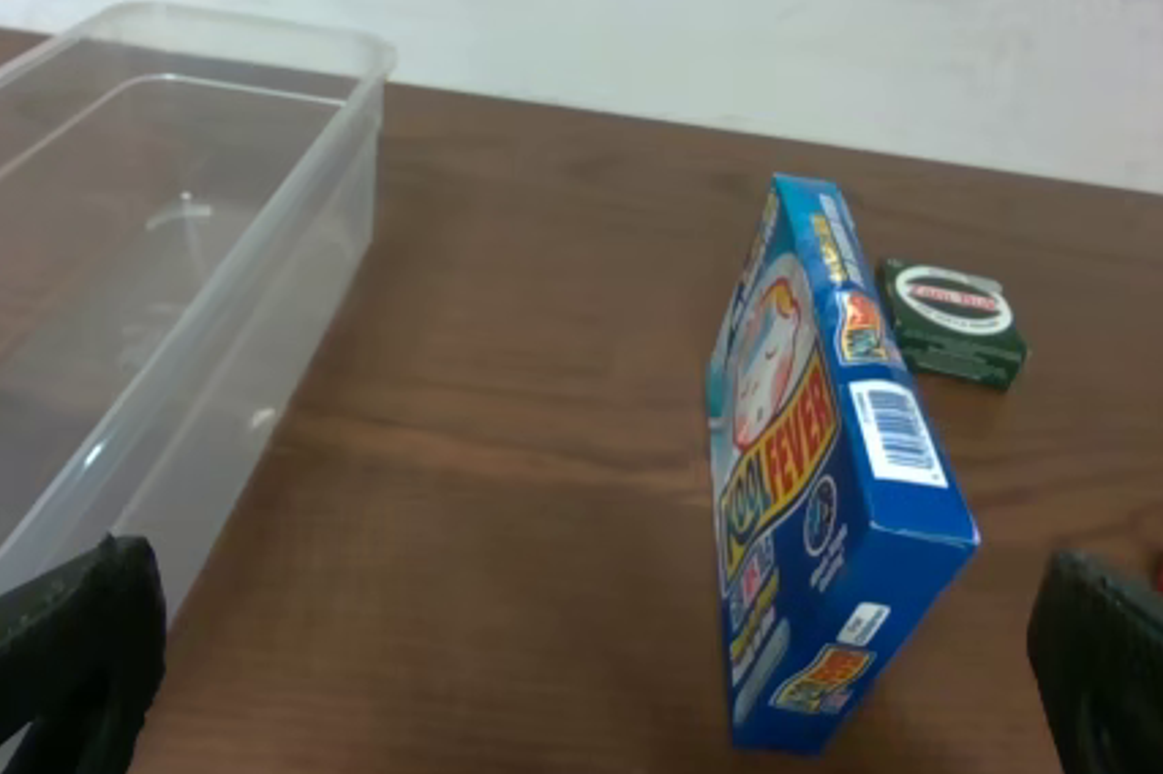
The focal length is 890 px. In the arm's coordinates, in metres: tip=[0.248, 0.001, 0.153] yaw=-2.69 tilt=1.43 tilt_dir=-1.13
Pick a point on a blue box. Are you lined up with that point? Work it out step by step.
Blue box: pixel (848, 530)
Where the gripper would land, going straight down: below the image
Gap right in the image ≈ 0.068 m
Gap up in the image ≈ 0.086 m
Image right, in the arm's axes = (cos(yaw), sin(yaw)) = (cos(-2.69), sin(-2.69)) = (-0.900, -0.436)
Image up, in the arm's axes = (-sin(yaw), cos(yaw)) = (0.436, -0.900)
Move = gap right · image right + gap up · image up = 0.068 · (-0.900, -0.436) + 0.086 · (0.436, -0.900) = (-0.024, -0.107) m
Goal = tip + move = (0.248, 0.001) + (-0.024, -0.107) = (0.224, -0.106) m
Length of the move = √((-0.024)² + (-0.107)²) = 0.110 m
Lined up (within 0.02 m)? 0.110 ≥ 0.02, so no
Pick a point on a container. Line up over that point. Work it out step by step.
Container: pixel (42, 284)
Where the gripper would land, going straight down: below the image
Gap right in the image ≈ -0.213 m
Gap up in the image ≈ 0.237 m
Image right, in the arm's axes = (cos(yaw), sin(yaw)) = (cos(-2.69), sin(-2.69)) = (-0.900, -0.436)
Image up, in the arm's axes = (-sin(yaw), cos(yaw)) = (0.436, -0.900)
Move = gap right · image right + gap up · image up = -0.213 · (-0.900, -0.436) + 0.237 · (0.436, -0.900) = (0.295, -0.120) m
Goal = tip + move = (0.248, 0.001) + (0.295, -0.120) = (0.543, -0.119) m
Length of the move = √(0.295² + (-0.120)²) = 0.318 m
Lined up before the move (within 0.02 m)? 0.318 ≥ 0.02, so no
